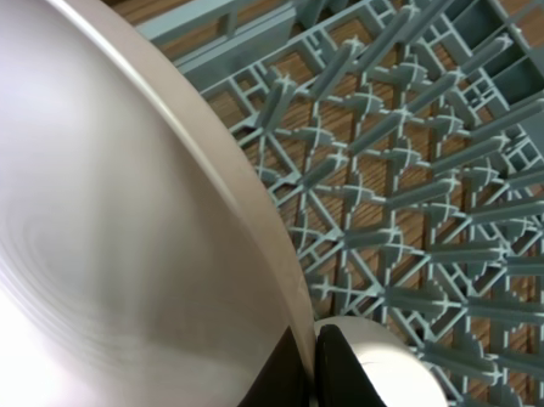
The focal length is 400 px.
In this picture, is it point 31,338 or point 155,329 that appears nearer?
point 155,329

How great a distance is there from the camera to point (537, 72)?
11.82 inches

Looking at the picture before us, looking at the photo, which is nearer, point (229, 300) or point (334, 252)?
point (229, 300)

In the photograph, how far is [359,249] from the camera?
0.972 ft

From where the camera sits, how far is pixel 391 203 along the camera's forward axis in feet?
0.992

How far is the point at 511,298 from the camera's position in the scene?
0.299 metres

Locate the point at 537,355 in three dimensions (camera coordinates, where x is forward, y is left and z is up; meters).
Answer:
(0.298, -0.215, -0.124)

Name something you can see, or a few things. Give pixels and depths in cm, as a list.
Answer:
- large white plate (73, 203): 11.6 cm

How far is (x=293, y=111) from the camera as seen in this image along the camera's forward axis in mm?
311

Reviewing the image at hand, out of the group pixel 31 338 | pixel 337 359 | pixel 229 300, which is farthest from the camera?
pixel 31 338

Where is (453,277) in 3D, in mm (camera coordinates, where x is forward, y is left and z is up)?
(303, -145, -60)

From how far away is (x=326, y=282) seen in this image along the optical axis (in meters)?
0.286

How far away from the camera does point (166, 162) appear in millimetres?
93

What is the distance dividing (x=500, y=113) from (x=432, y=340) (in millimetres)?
210

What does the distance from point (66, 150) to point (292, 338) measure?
0.244 feet

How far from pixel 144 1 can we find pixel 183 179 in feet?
0.915

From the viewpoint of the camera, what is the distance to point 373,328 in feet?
0.763

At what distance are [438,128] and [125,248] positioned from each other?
28.4 cm
